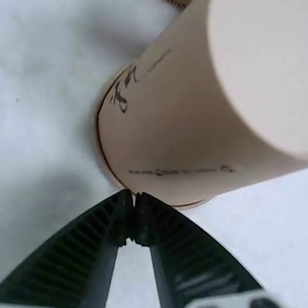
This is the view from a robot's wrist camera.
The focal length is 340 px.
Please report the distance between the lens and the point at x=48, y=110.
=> 156 mm
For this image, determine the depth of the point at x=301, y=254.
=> 174 mm
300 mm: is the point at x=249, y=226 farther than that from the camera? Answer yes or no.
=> no
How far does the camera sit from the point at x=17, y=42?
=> 159 mm
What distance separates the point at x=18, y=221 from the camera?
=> 143 mm
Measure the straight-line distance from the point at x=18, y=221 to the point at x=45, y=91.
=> 59 mm
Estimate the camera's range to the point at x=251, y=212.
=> 171 mm
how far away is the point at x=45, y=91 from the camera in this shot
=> 158 mm
